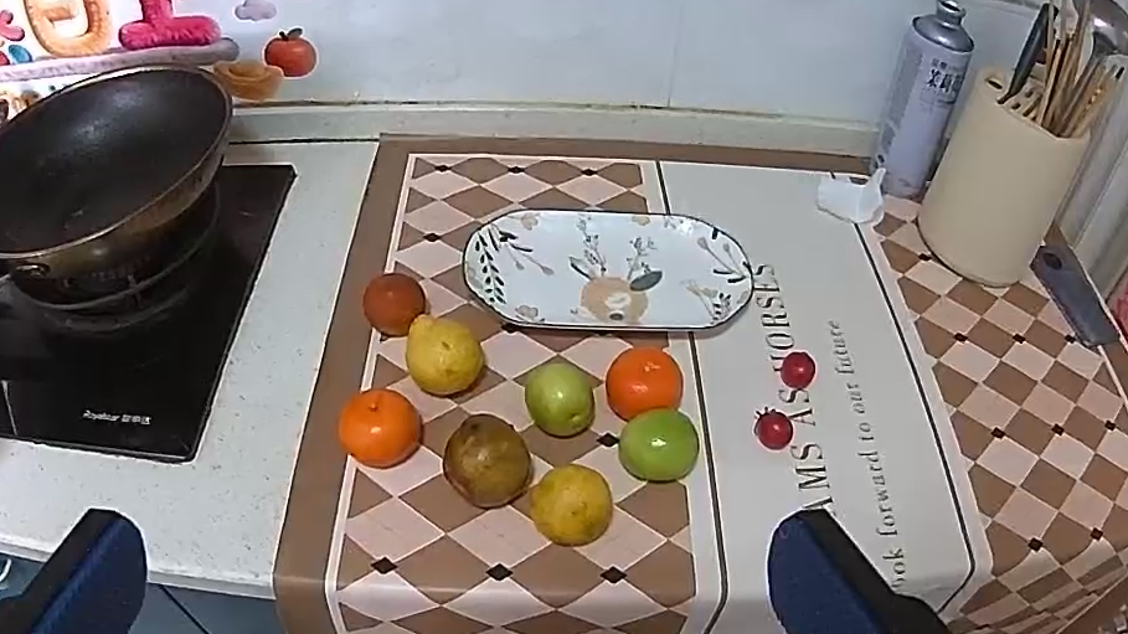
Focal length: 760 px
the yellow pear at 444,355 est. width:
6.4 centimetres
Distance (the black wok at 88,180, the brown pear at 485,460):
53.5 centimetres
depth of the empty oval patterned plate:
71.8 centimetres
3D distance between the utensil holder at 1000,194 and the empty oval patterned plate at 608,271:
42.9 centimetres
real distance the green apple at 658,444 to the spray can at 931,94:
52.8 centimetres
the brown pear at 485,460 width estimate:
6.8 centimetres
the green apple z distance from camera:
54.3 centimetres
